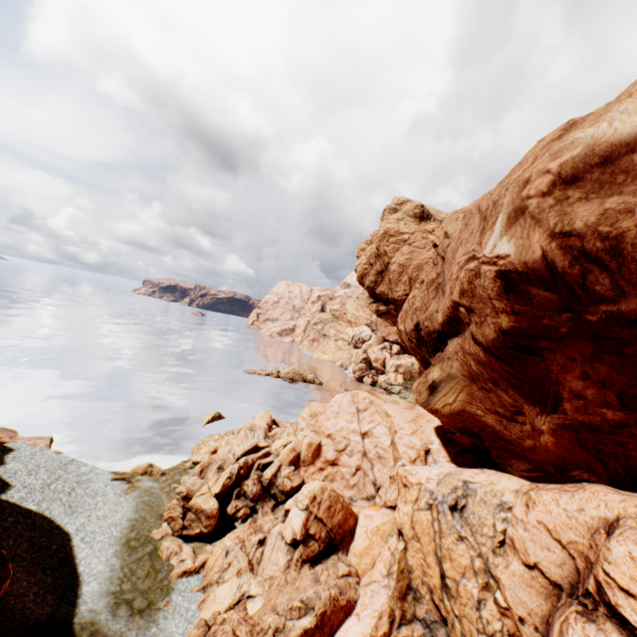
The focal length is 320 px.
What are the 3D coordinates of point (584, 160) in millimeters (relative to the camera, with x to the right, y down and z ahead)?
(8111, -4806, 9703)

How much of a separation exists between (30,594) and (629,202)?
26367mm

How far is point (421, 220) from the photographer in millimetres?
61219

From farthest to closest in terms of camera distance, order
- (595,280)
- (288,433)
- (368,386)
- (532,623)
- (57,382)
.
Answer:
(368,386) → (57,382) → (288,433) → (532,623) → (595,280)

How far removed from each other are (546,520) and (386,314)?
43980mm

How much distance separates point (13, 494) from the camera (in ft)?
62.6

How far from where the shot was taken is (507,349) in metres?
12.3

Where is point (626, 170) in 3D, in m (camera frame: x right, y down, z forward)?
(8.93, -4.29, 9.23)

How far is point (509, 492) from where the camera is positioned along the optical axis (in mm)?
13930

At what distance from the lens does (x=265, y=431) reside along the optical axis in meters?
27.9

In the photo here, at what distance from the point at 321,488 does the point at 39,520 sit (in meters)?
16.2

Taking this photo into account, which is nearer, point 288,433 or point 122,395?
point 288,433

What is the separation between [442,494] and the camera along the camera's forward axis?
51.0 feet

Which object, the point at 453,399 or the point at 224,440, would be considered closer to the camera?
the point at 453,399

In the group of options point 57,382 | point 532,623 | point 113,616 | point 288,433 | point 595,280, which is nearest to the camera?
point 595,280

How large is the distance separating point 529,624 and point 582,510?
14.7ft

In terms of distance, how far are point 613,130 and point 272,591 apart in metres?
23.3

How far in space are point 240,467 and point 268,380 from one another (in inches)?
1648

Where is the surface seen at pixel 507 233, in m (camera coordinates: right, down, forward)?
(6.69, -3.02, 11.30)

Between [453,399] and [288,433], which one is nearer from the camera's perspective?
[453,399]

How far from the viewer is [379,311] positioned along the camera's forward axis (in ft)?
182

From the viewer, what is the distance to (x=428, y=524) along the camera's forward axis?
50.6 feet

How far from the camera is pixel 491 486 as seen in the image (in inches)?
567
